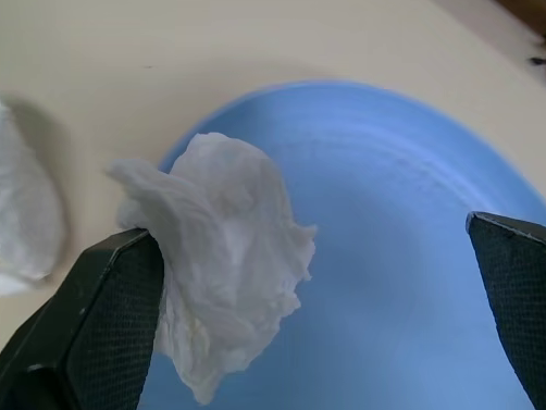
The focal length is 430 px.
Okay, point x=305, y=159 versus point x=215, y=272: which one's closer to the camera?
Point x=215, y=272.
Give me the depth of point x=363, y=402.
145 millimeters.
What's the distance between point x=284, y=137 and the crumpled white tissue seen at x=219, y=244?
97 millimeters.
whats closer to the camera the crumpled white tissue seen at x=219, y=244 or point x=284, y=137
The crumpled white tissue seen at x=219, y=244.
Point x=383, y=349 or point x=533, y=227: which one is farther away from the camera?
Point x=383, y=349.
